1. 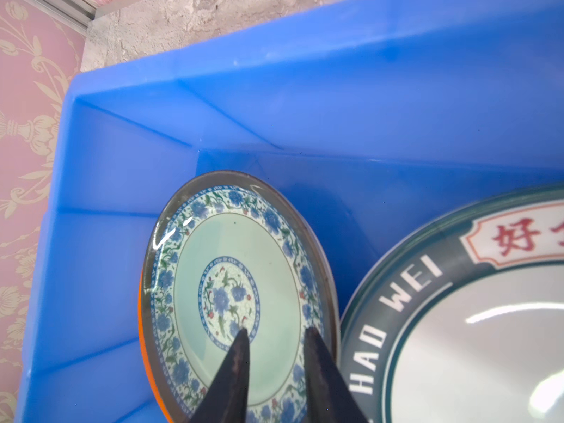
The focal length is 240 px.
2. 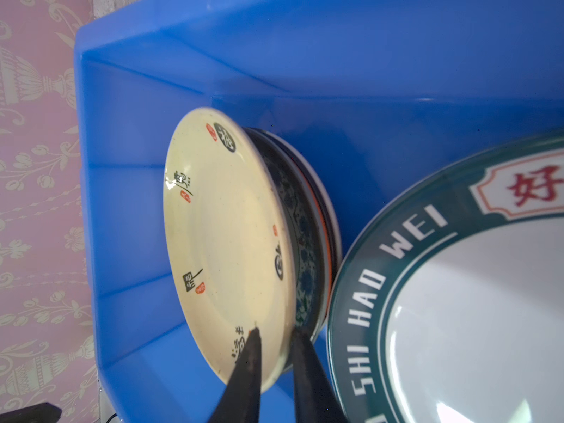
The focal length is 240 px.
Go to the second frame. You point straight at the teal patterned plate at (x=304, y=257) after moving 1.6 centimetres right and 1.1 centimetres up.
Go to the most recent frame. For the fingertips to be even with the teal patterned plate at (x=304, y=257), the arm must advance 3.6 centimetres.
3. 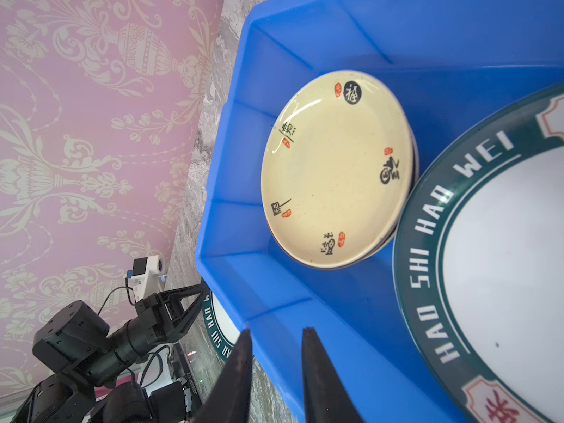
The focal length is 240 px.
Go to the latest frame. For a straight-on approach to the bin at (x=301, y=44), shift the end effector 2.7 centimetres right and 11.3 centimetres up.
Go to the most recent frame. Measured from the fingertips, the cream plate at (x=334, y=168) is 15.5 centimetres away.
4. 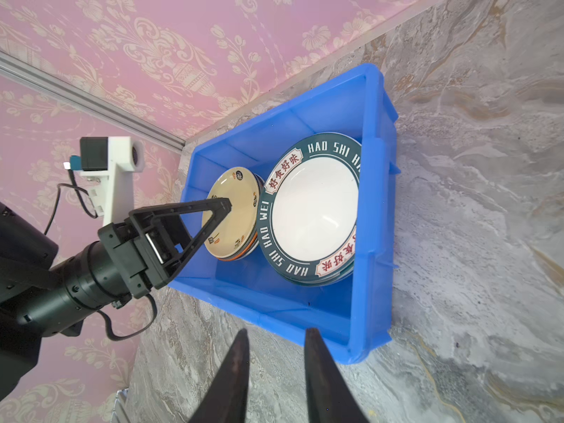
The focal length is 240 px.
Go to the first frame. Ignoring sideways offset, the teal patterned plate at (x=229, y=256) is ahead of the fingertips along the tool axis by 6.3 centimetres.
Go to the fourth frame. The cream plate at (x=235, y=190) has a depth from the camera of 44.2 centimetres.
